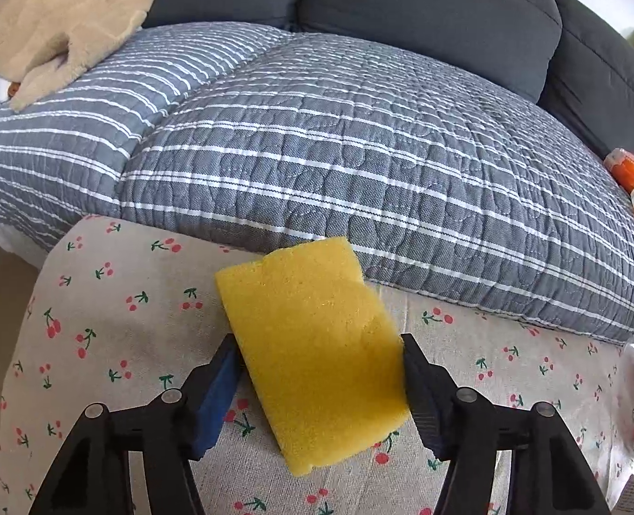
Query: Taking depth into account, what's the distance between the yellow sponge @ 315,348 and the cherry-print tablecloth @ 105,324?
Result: Somewhere around 108 mm.
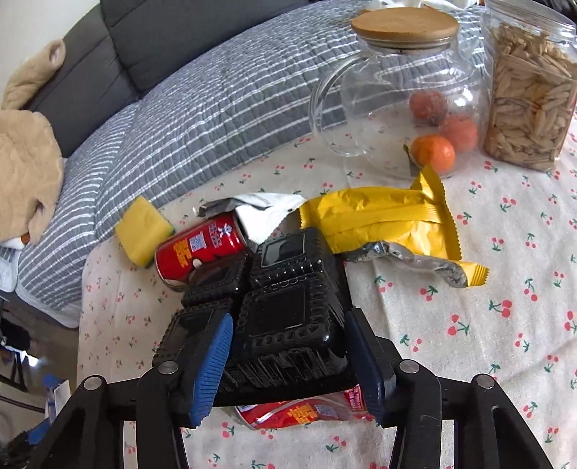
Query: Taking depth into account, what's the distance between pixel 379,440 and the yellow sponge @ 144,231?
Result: Somewhere around 293 mm.
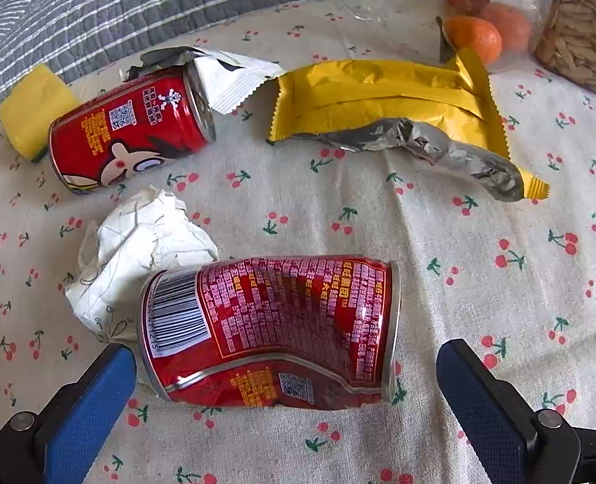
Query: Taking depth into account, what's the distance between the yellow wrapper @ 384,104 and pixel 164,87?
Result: Somewhere around 105 mm.
